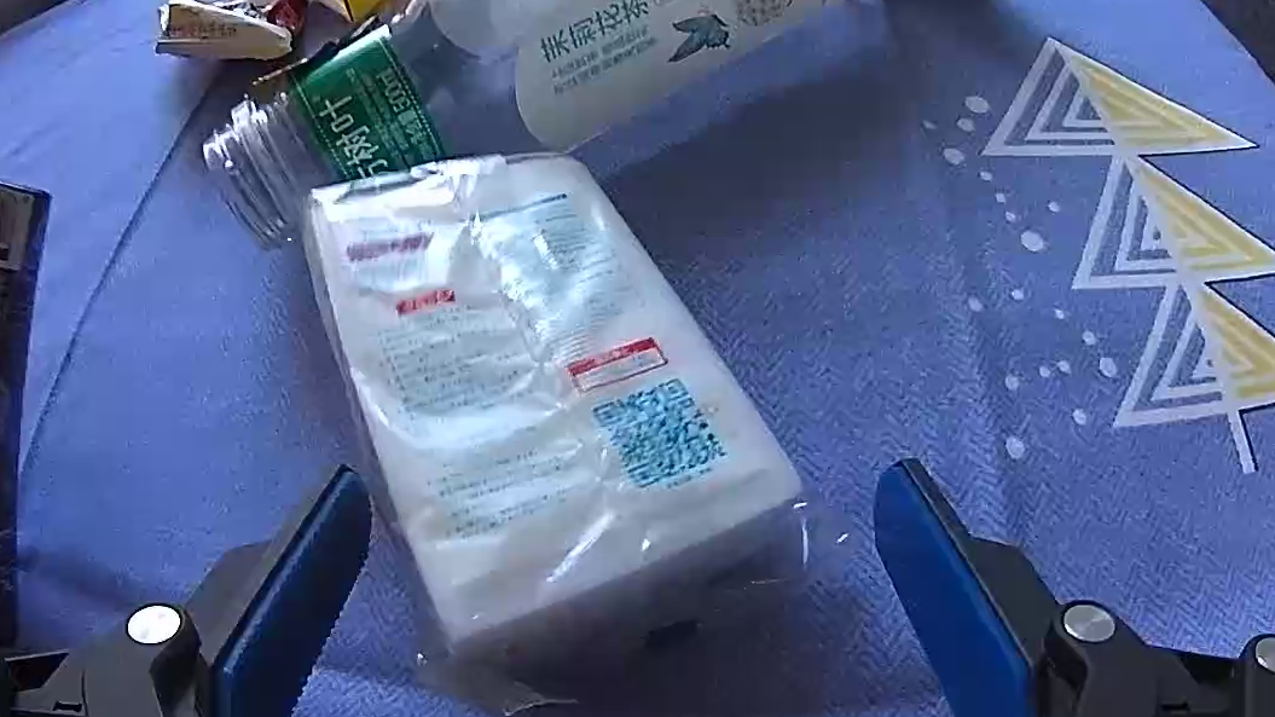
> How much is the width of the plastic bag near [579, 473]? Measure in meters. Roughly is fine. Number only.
0.06
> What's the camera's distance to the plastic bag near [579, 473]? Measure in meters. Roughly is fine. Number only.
0.11
